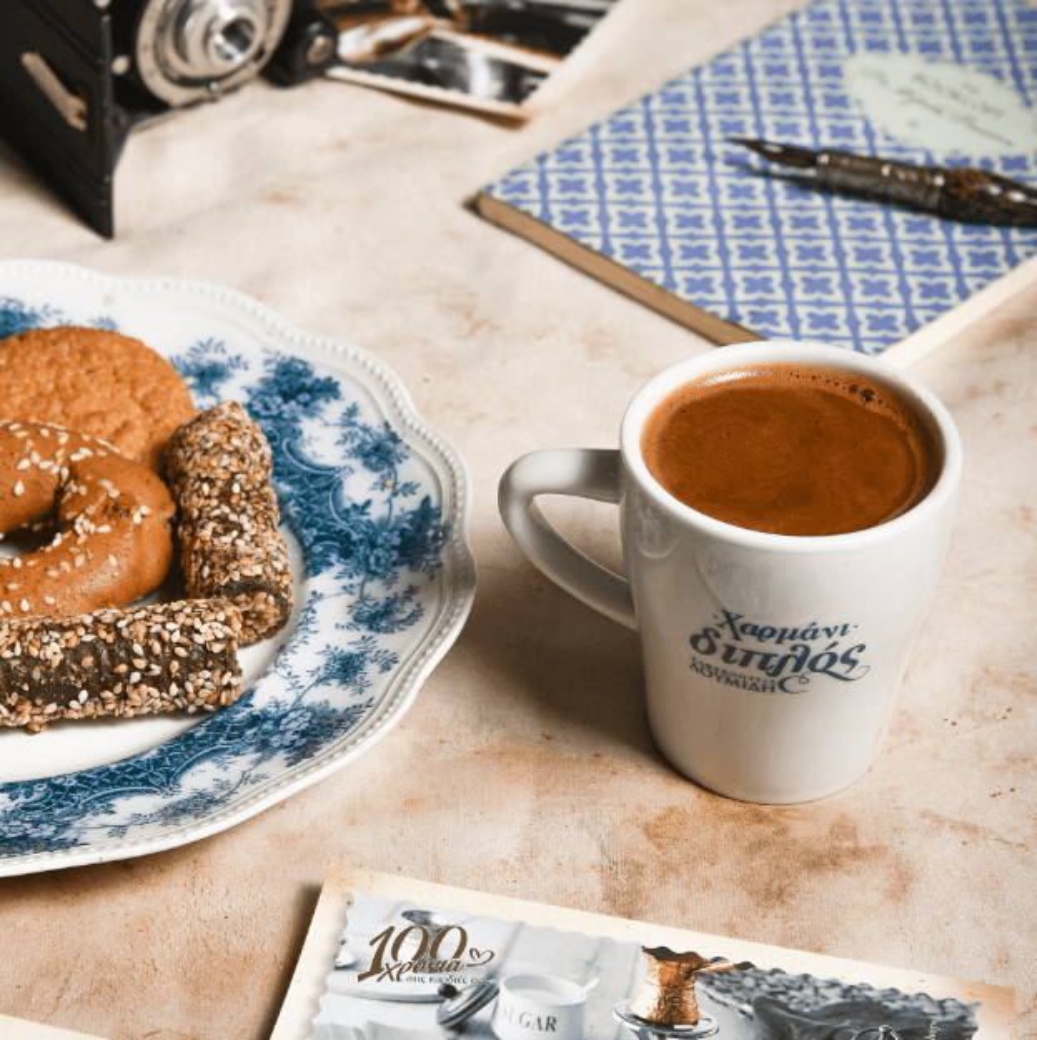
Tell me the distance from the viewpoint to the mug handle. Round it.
About 38 cm
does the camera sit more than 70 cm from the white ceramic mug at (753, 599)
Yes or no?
No
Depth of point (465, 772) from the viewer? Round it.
About 39 cm
